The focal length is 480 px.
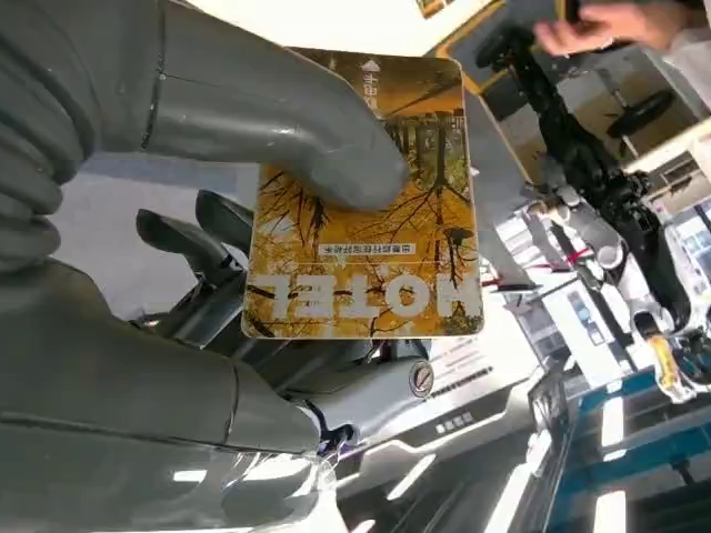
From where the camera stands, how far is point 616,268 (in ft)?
5.55

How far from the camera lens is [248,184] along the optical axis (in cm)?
160.3

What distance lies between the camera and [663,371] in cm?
177.5

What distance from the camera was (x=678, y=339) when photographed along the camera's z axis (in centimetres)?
175.4
